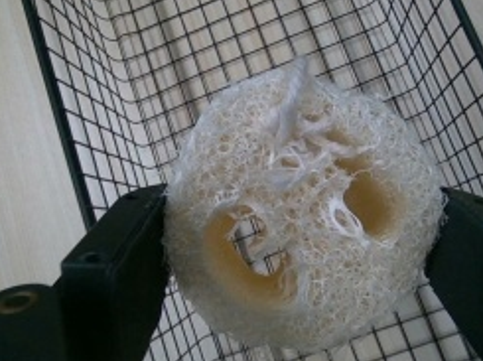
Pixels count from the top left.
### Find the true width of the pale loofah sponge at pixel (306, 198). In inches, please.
1.9 in

